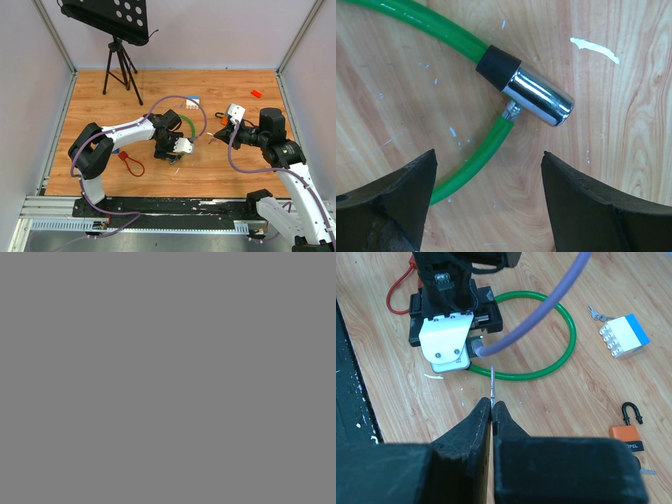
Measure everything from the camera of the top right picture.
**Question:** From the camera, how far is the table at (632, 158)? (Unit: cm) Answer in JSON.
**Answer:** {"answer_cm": 17.4}

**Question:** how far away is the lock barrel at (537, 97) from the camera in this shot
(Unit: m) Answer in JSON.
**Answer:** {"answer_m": 0.127}

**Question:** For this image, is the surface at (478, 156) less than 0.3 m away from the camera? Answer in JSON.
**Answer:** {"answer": true}

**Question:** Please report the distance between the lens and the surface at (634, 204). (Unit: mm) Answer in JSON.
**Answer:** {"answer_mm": 70}

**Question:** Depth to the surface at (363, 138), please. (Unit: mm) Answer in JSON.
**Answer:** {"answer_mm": 165}

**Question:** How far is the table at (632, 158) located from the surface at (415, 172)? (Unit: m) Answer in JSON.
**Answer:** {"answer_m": 0.155}

